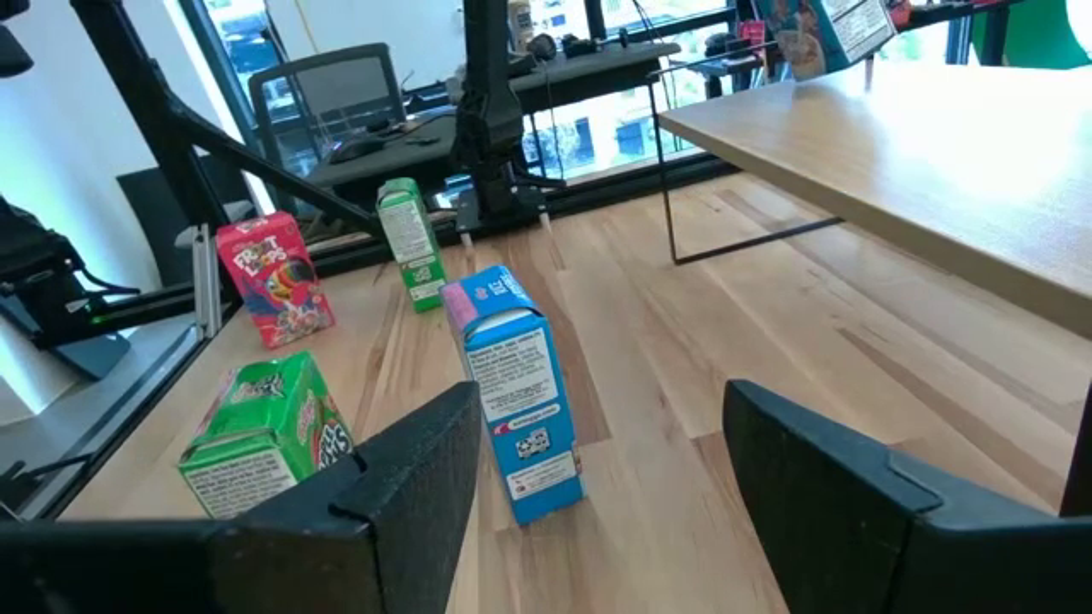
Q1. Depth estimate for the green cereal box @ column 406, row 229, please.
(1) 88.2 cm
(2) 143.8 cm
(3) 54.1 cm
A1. 3

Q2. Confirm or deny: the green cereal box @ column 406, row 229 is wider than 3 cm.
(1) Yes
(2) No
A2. 1

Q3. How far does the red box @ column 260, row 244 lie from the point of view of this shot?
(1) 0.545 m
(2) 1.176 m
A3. 1

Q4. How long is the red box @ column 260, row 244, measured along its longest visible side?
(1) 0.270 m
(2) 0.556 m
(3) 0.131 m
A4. 3

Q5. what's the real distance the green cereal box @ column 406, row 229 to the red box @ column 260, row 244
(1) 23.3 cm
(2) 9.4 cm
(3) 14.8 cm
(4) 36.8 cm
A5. 3

